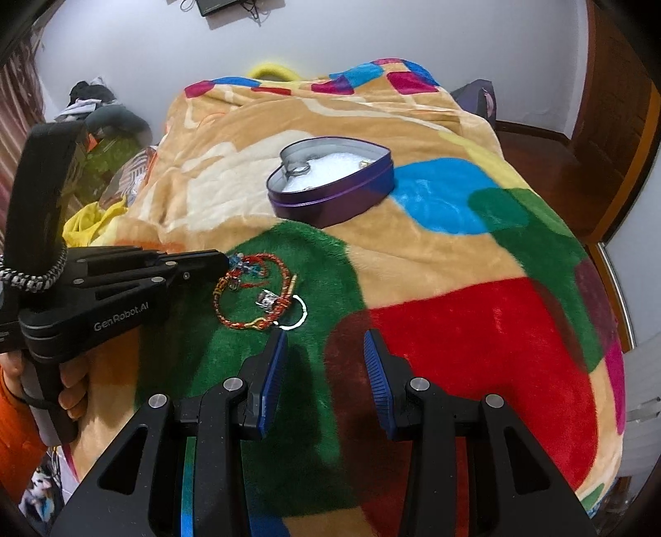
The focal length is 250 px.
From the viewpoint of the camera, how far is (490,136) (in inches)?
13.45

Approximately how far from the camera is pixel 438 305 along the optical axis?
123mm

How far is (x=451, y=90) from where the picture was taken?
1042 mm

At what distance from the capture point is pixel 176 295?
0.540 ft

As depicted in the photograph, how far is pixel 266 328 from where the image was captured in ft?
0.459

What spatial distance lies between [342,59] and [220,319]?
142.5 cm

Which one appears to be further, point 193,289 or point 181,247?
point 181,247

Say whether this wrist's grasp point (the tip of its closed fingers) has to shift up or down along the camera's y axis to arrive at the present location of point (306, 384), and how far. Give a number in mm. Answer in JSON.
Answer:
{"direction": "down", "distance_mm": 19}

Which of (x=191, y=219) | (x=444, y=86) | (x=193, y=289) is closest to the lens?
(x=193, y=289)

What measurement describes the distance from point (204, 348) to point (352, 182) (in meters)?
0.145

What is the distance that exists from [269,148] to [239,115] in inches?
4.47

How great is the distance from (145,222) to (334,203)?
0.638 feet

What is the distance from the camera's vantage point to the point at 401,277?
136 mm

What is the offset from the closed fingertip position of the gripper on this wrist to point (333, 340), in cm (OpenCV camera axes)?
(0.5, -0.1, 0.0)

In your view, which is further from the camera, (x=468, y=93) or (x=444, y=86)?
(x=444, y=86)

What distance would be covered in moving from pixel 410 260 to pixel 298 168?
0.424 ft

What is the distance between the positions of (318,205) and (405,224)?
0.061 meters

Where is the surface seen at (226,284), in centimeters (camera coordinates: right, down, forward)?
(-6.6, 0.7, 16.7)

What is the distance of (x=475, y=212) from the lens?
0.162m

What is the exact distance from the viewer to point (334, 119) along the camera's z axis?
27.8cm

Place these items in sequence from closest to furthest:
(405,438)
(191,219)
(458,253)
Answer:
1. (405,438)
2. (458,253)
3. (191,219)

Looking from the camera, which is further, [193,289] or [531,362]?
[193,289]

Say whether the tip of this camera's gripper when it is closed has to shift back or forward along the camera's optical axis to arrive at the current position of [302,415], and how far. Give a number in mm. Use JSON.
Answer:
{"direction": "back", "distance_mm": 21}

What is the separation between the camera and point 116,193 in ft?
2.667

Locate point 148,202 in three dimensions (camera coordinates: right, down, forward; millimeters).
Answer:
(-222, -91, 262)

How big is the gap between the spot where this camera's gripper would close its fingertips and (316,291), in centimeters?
3.3

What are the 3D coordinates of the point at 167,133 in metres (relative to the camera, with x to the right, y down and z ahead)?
(-0.436, -0.394, 0.543)
